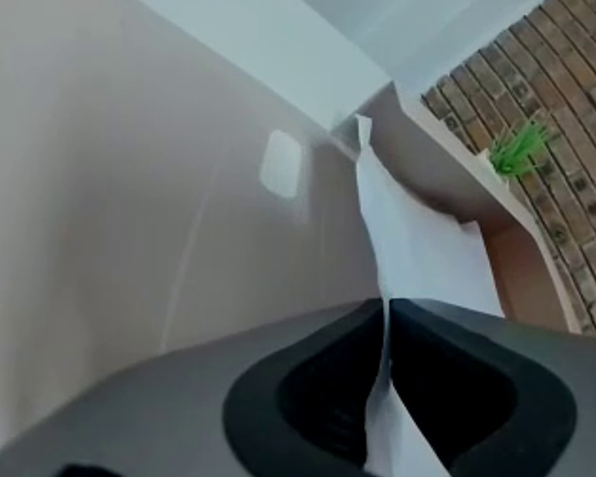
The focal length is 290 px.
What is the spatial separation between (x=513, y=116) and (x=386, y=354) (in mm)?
803

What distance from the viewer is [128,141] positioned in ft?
0.312

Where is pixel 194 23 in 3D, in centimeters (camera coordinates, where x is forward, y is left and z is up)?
(13.0, 6.4, 11.0)

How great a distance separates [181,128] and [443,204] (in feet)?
0.530

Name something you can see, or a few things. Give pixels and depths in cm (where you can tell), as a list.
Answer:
- sheet (399, 246)
- brown folder (530, 282): 18.3 cm

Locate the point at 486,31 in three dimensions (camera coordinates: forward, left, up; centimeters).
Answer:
(52.0, -49.2, 55.1)

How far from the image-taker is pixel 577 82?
1.385 ft

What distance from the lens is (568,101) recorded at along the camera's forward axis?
45.7cm

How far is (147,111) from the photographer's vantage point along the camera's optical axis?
0.102 m

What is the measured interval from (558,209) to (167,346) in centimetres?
85.5

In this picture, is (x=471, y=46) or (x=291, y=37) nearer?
(x=291, y=37)

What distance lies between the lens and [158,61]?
0.111 meters

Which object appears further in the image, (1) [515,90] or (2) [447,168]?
(1) [515,90]

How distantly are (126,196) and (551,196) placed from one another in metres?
0.857

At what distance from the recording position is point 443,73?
2.219 feet

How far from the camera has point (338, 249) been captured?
0.445ft

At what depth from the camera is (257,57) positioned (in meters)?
0.152

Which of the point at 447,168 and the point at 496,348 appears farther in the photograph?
the point at 447,168
